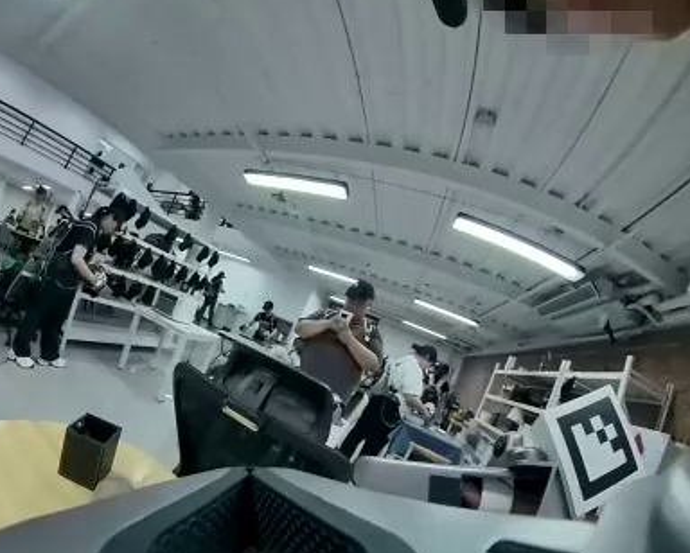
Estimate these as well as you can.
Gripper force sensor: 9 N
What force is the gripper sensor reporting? The gripper force sensor reports 9 N.
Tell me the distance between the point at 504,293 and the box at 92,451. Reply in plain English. Best guess: 15.3 ft.
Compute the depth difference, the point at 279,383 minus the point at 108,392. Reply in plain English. Depth difference is -3.5 ft.
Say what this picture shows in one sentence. A tilted wide-angle view of a bright indoor workshop with several people standing around, an office chair, shelving and a black-and-white square marker.
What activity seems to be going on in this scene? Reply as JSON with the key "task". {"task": "people working with handheld items at stations in a workshop"}
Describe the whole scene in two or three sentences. The view looks across a large white room with a ribbed ceiling and long bright lights. Several people stand among tables and racks, one of them holding a small object in front of their chest behind a black office chair. A dark open-topped container sits on a yellowish surface at the lower left, and a black-and-white square marker stands at the lower right.
